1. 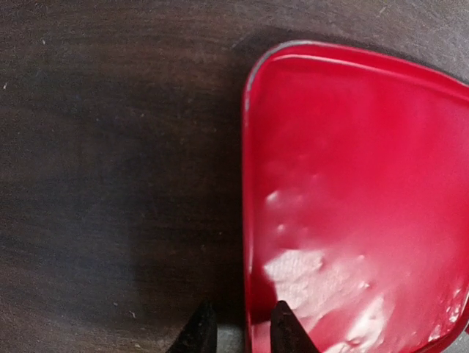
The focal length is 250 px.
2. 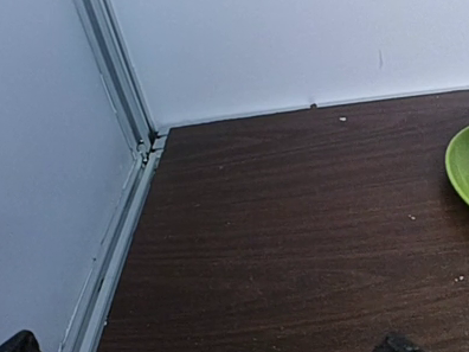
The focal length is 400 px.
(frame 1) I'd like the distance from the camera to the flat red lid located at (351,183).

9.4 cm.

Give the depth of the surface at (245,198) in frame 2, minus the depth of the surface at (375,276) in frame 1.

24.7 cm.

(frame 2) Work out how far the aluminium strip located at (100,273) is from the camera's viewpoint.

32.2 cm.

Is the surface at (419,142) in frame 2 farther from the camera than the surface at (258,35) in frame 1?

Yes.

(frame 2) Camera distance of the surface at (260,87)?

46.5 cm.

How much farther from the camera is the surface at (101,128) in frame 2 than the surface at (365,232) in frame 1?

29.9 cm.

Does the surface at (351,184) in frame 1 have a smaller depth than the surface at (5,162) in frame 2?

Yes.

